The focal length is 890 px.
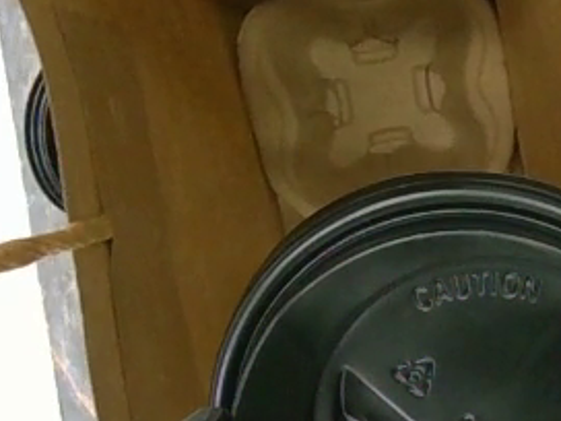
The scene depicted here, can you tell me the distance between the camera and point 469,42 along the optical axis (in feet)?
0.82

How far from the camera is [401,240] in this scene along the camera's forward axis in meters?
0.14

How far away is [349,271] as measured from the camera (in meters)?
0.14

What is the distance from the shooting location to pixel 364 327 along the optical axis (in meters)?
0.14

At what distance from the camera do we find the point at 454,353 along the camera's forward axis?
0.14 m

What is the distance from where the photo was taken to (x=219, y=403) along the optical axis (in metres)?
0.14

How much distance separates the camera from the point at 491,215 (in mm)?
137

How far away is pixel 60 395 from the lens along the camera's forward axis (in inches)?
29.38

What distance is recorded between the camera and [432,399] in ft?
0.46
